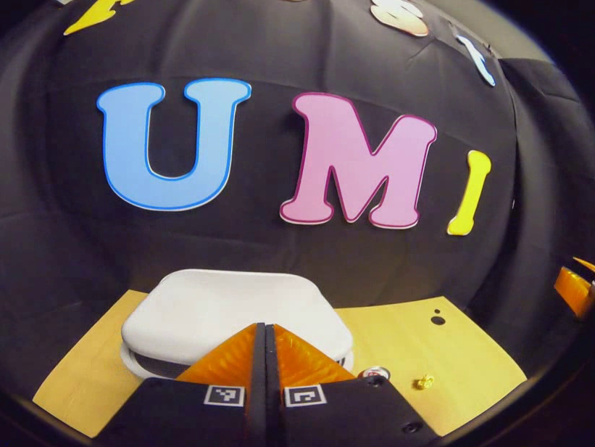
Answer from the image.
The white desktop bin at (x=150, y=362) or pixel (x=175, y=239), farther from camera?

My answer is pixel (x=175, y=239).

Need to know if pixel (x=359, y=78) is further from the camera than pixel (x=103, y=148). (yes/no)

yes

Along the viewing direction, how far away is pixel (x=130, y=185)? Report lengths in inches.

About 14.8 inches from the camera.

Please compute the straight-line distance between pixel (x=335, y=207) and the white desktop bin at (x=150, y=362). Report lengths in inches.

Close to 17.8 inches.

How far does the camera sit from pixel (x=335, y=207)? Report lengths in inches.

Maybe 19.6 inches.

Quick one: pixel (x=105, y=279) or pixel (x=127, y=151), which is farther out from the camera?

Pixel (x=105, y=279), it's more distant.

